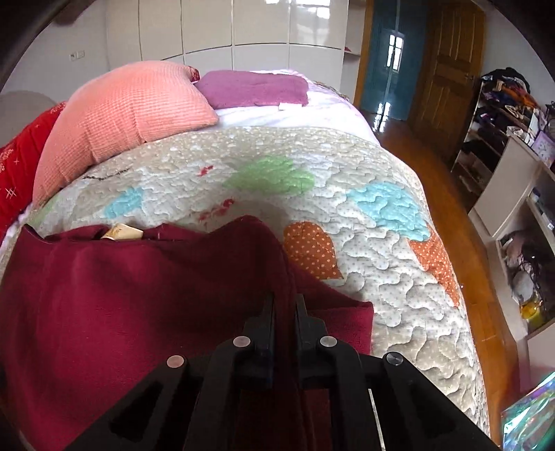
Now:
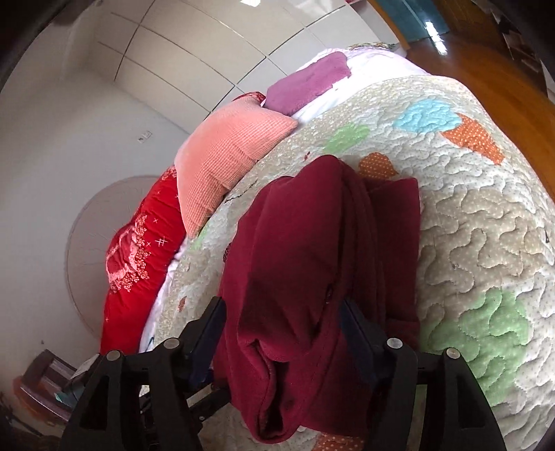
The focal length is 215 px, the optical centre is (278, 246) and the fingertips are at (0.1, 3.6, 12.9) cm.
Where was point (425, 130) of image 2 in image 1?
[389, 226]
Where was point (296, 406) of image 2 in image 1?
out of view
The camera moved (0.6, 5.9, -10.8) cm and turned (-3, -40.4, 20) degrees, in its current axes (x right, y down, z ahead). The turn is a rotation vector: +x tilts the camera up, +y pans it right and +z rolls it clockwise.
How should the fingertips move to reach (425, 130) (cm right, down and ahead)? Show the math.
In image 1: (389, 226)
Lens distortion: too large to triangulate
Depth ≈ 18.1 cm
Right of the camera ≈ 17.4 cm
Down from the camera ≈ -13.7 cm
Offset = (right, down, depth) - fingertips = (17.4, -13.7, 18.1) - (0.1, 3.6, 12.9) = (17.3, -17.3, 5.2) cm
Between the fingers? no
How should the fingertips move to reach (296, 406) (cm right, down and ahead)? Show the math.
In image 1: out of view, so can't triangulate
Depth ≈ 11.0 cm
Right of the camera ≈ 1.1 cm
Down from the camera ≈ 10.3 cm
Offset = (right, down, depth) - fingertips = (1.1, 10.3, 11.0) - (0.1, 3.6, 12.9) = (1.0, 6.7, -1.9) cm
Between the fingers? no
